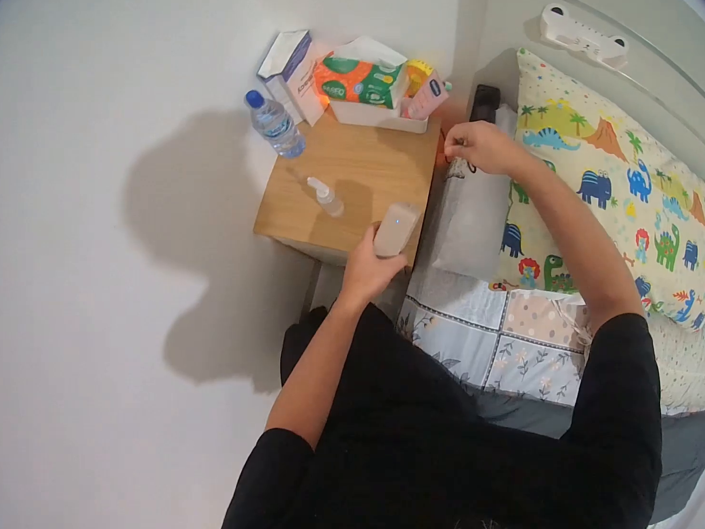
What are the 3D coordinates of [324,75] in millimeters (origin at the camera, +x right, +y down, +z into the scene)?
(-58, -408, 535)

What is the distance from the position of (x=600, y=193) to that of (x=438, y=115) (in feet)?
1.534

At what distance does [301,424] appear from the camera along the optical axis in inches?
14.11

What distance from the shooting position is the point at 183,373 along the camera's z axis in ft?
1.654

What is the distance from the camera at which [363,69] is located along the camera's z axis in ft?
1.700

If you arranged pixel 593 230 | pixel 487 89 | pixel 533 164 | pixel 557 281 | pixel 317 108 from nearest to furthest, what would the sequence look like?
pixel 593 230 < pixel 533 164 < pixel 557 281 < pixel 487 89 < pixel 317 108

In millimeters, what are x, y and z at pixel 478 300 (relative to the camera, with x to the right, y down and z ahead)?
(273, 75, 592)

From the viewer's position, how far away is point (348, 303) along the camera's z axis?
435mm

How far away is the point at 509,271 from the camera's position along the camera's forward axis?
1.420ft

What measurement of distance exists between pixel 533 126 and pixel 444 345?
483mm

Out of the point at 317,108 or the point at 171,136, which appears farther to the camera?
the point at 317,108

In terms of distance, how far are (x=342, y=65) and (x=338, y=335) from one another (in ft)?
1.751

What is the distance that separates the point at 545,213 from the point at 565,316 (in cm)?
35.0

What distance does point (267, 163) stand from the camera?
2.251 ft

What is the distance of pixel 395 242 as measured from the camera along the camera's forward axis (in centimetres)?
46.4

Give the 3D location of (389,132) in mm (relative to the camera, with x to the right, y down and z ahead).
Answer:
(92, -329, 675)

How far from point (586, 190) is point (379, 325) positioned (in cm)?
53.3

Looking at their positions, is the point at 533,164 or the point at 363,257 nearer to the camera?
the point at 533,164

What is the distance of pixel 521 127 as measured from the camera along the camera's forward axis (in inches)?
15.15

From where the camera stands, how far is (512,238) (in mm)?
421

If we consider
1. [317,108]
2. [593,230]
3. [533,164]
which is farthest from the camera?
[317,108]

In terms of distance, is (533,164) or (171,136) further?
(171,136)

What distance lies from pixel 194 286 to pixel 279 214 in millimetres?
265
